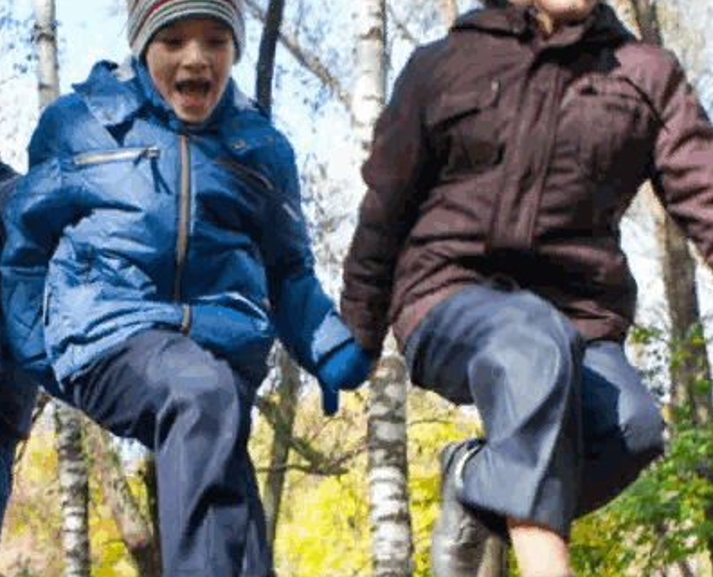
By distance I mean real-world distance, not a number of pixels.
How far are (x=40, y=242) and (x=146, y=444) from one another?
24.5 inches

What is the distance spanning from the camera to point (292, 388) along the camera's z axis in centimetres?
1855

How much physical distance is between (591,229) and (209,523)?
1059 mm

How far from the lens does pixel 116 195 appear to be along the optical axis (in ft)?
12.0

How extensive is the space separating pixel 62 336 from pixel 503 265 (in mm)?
1095

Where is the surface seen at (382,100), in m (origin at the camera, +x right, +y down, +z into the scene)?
(0.17, -1.29, 10.51)

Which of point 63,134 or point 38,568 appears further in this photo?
point 38,568

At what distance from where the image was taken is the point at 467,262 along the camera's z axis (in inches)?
127

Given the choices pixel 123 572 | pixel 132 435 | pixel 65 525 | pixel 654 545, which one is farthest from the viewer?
pixel 123 572

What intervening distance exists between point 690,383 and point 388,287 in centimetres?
1322

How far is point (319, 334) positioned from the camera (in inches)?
150

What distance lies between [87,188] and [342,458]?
13760mm

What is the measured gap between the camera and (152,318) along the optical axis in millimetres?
3562

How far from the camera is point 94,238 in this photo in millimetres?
3646

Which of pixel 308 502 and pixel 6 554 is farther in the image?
pixel 308 502

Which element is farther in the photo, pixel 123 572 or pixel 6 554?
pixel 123 572

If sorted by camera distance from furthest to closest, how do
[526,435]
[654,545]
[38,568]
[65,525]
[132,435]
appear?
[38,568]
[654,545]
[65,525]
[132,435]
[526,435]

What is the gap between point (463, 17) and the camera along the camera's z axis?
3383mm

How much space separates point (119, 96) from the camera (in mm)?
3831

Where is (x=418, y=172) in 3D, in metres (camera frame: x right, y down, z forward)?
(0.13, -0.25, 3.26)

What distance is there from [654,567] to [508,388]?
13623 mm

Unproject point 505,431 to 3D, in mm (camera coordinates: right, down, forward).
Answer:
(284, 275, 2953)

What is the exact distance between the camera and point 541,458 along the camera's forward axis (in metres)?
2.93
